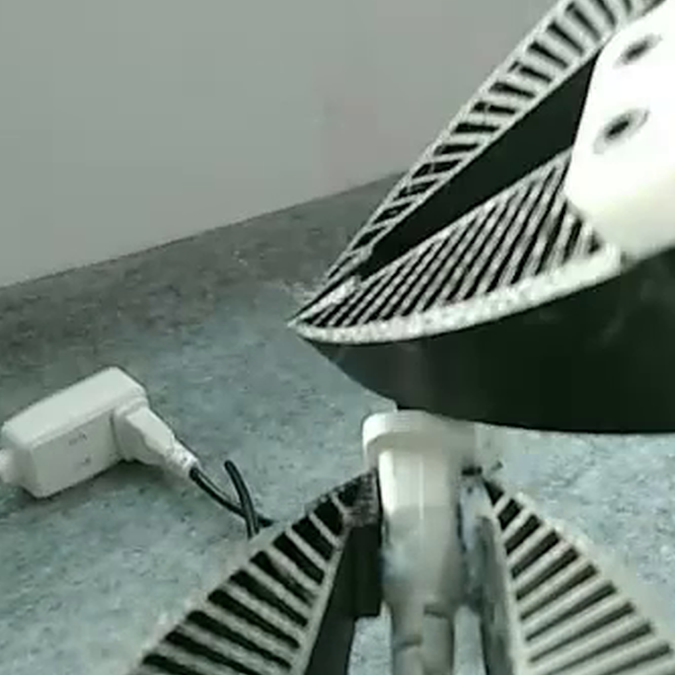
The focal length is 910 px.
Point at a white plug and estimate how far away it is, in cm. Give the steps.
Pixel: (92, 426)
Edge pixels: (82, 381), (96, 475)
Size in the image = sqrt((96 - 82)^2 + (475 - 381)^2) = 95 px
True size ≈ 3.5 cm
Depth = focal length * true size / size in the image = 910 * 3.5 / 95 = 33.5 cm
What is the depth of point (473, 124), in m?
0.122
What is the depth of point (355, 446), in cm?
35.8
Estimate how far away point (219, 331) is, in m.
0.437
